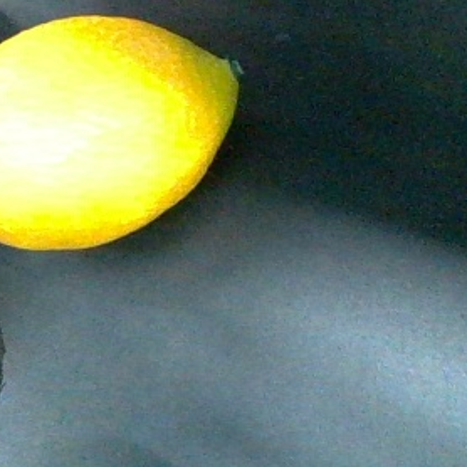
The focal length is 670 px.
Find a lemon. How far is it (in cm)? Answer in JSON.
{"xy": [86, 125], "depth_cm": 16.7}
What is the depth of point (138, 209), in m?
0.18
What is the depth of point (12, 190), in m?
0.17
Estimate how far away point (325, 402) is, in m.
0.18
